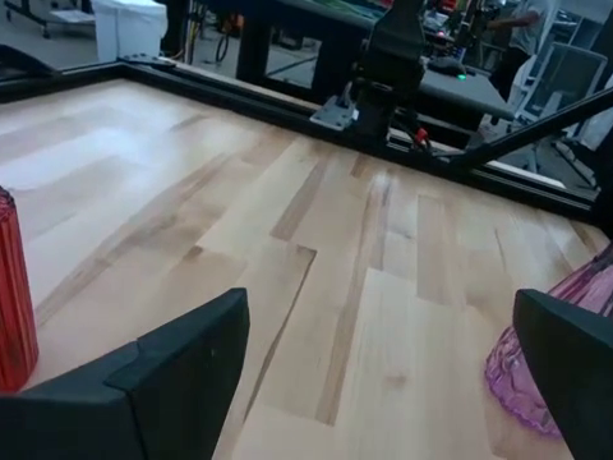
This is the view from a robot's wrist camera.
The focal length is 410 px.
**Tell me the distance between the surface at (x=111, y=302) and the pink vase seen at (x=599, y=289). Answer in millimeters. Number only.**
276

**Quick one: depth of the surface at (x=207, y=252)? Answer in millimeters. Number only.**
316

**please estimate depth for the surface at (x=599, y=42)
Answer in millimeters. Number only.**
3505

**Tell which is farther away: the pink vase seen at (x=599, y=289) or the surface at (x=111, y=302).**
surface at (x=111, y=302)

**What's farther from the viewpoint: the surface at (x=132, y=42) or the surface at (x=414, y=417)?**
surface at (x=132, y=42)

**What's the spatial distance between the surface at (x=397, y=31) and the surface at (x=132, y=42)? Answer in millimeters. Number only.**
2808

